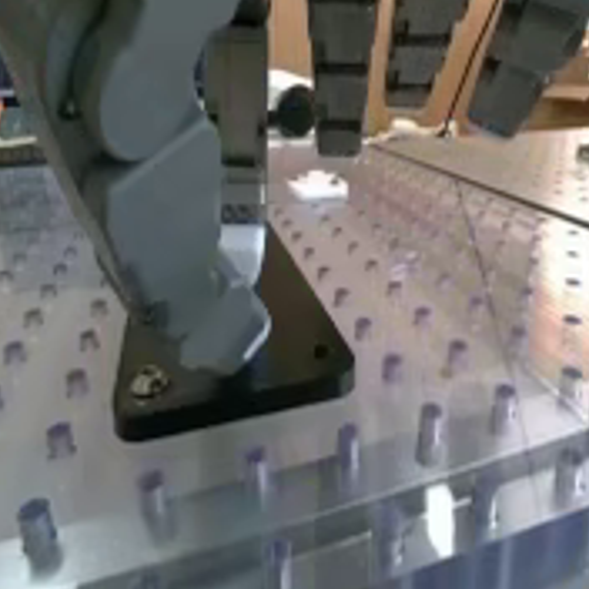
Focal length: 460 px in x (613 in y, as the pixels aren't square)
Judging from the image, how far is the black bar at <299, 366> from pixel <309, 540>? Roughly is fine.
4 cm.
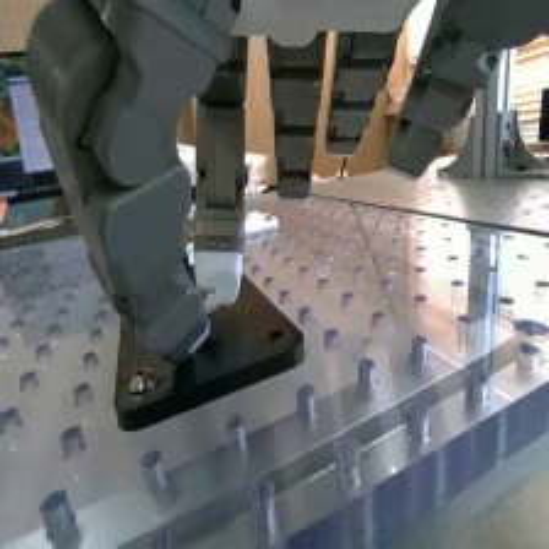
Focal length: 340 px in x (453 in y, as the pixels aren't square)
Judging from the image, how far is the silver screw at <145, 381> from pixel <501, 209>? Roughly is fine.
30 cm.
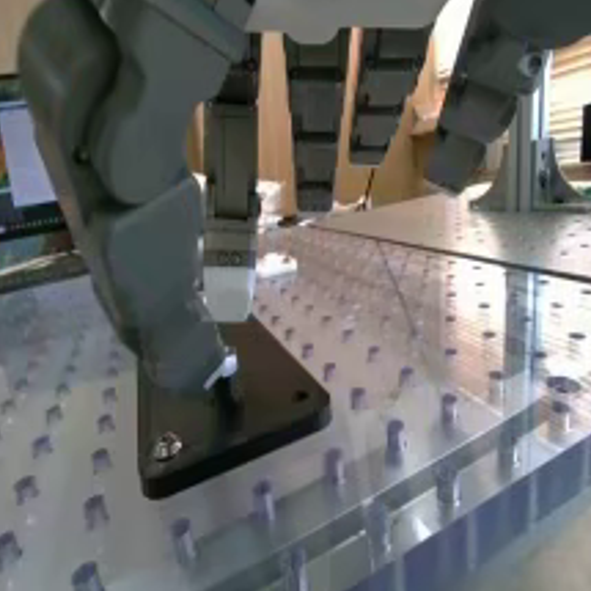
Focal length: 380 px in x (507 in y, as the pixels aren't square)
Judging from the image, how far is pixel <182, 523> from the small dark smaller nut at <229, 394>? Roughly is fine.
4 cm.
